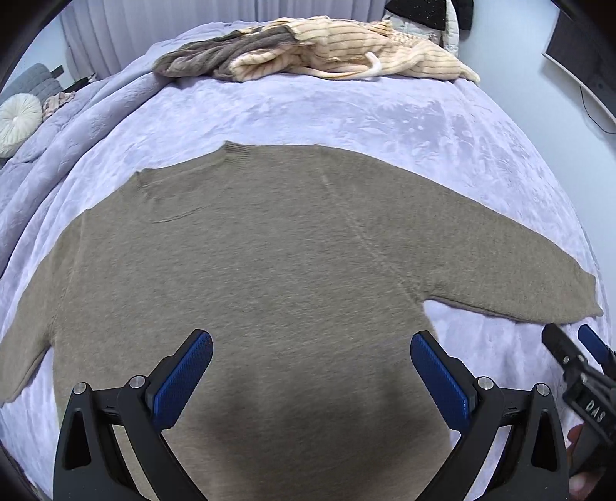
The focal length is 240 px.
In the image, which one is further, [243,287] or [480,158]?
[480,158]

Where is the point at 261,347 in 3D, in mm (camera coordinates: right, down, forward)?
(-34, 58, 157)

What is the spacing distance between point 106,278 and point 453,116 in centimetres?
53.5

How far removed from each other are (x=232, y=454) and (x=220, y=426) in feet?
0.07

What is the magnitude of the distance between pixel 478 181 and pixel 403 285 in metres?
0.19

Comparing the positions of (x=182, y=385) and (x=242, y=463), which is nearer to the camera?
(x=182, y=385)

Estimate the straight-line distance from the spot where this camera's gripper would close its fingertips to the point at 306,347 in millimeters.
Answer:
35

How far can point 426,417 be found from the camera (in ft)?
0.43

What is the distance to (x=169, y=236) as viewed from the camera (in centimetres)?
19.6

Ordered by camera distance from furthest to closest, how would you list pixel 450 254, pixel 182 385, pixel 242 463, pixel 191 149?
pixel 191 149, pixel 450 254, pixel 242 463, pixel 182 385

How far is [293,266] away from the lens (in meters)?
0.18

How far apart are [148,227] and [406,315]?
251 mm

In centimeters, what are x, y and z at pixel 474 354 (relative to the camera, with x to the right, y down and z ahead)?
(14.2, 7.9, 16.0)

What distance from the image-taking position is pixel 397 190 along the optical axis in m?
0.22

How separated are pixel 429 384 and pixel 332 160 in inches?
8.51

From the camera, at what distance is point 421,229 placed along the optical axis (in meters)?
0.21

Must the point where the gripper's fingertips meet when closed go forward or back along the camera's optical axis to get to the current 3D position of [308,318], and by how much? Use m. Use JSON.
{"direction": "forward", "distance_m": 0.035}

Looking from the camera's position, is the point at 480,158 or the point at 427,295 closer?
the point at 427,295

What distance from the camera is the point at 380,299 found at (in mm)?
171

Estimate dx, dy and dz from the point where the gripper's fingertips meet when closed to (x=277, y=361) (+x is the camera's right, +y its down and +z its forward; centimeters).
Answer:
(-2.2, 3.2, 2.2)

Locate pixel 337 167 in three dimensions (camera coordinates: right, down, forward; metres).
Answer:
(0.028, -0.098, 0.226)

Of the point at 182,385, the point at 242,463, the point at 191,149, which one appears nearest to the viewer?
the point at 182,385

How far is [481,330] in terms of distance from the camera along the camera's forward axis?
6.62 inches

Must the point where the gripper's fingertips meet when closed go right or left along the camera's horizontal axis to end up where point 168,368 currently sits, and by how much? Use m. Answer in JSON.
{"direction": "left", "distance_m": 0.053}

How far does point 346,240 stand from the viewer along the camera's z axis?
0.19 meters

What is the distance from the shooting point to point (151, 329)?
161 millimetres

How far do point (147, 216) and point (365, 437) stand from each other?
279 millimetres
